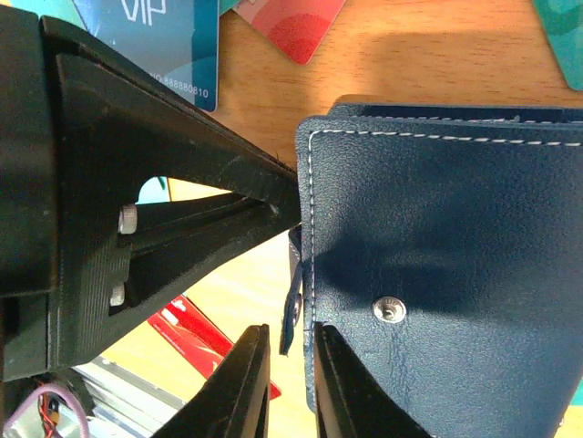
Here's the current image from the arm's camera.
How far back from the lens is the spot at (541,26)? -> 77 mm
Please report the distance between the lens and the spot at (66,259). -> 62 mm
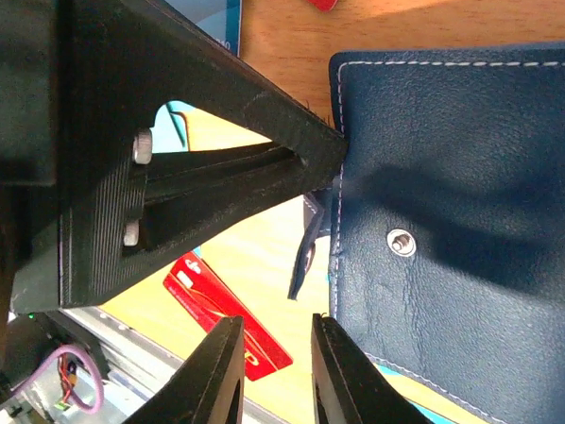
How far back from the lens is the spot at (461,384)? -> 112 mm
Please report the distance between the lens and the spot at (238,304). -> 202 mm
